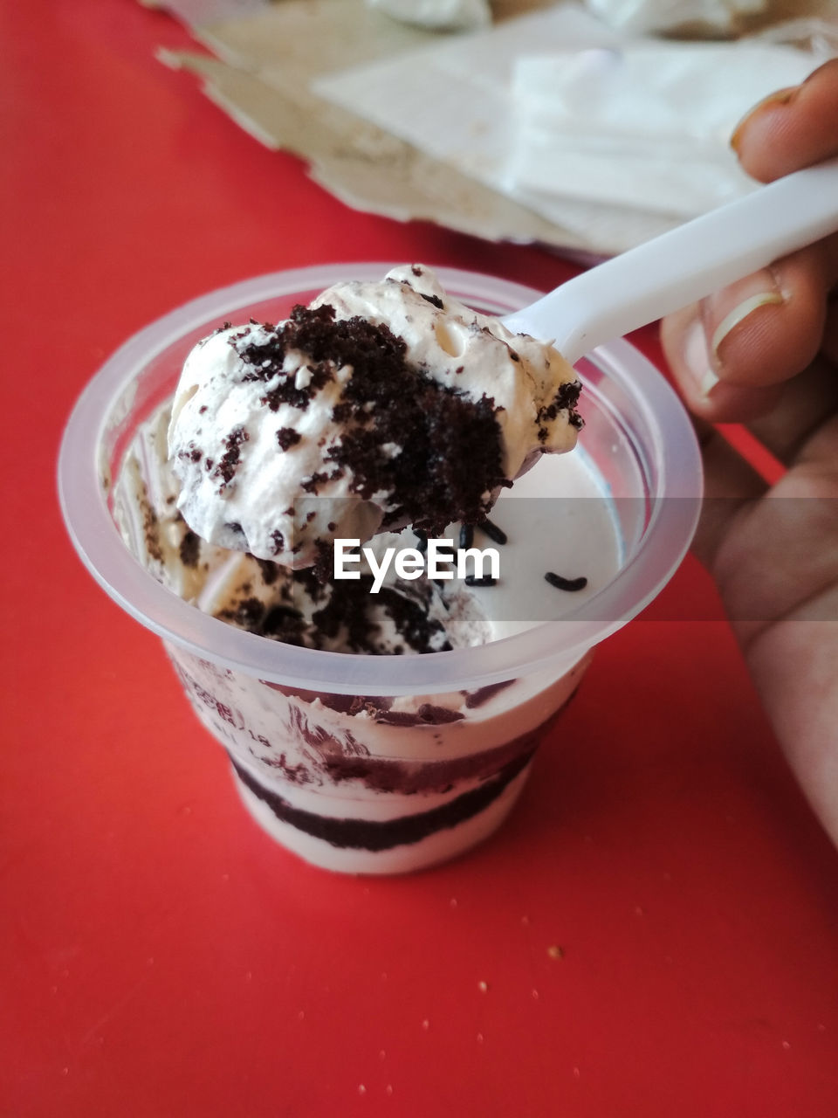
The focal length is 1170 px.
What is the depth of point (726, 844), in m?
0.197
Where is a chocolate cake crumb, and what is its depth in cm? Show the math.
Pixel: (382, 416)
Edges: (248, 328), (490, 499)
Size in the image = √((490 − 248)² + (499 − 328)²) = 296 px
True size ≈ 3.6 cm
Distance = focal length × true size / size in the image = 1170 × 3.6 / 296 = 14.2 cm
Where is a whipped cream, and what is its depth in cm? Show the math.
Pixel: (360, 419)
Edges: (172, 463), (571, 372)
Size in the image = √((571 − 172)² + (463 − 372)²) = 409 px
True size ≈ 5.0 cm
Distance = focal length × true size / size in the image = 1170 × 5.0 / 409 = 14.3 cm
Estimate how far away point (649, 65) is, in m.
0.325
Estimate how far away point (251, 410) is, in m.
0.144
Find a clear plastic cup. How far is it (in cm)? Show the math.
Pixel: (384, 711)
Edges: (85, 563), (594, 644)
Size in the image = √((594 − 85)² + (644 − 563)²) = 515 px
True size ≈ 7.2 cm
Distance = focal length × true size / size in the image = 1170 × 7.2 / 515 = 16.4 cm
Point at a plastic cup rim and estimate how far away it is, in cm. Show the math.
Pixel: (358, 665)
Edges: (58, 491), (689, 535)
Size in the image = √((689 − 58)² + (535 − 491)²) = 633 px
True size ≈ 8.2 cm
Distance = focal length × true size / size in the image = 1170 × 8.2 / 633 = 15.2 cm
